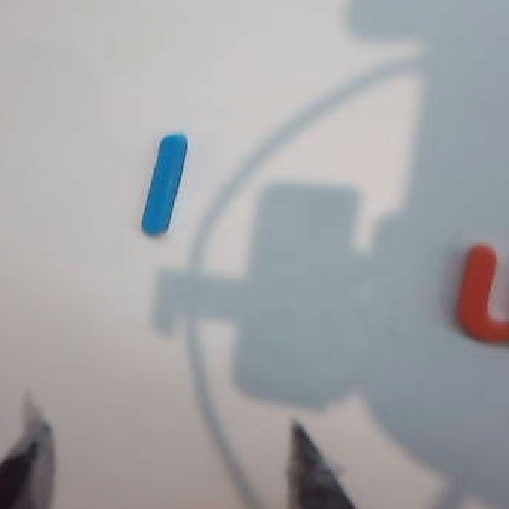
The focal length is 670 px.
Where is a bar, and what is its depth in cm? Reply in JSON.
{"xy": [166, 184], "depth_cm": 20.9}
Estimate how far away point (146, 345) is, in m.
0.216
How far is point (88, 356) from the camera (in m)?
0.223
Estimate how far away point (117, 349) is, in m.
0.219
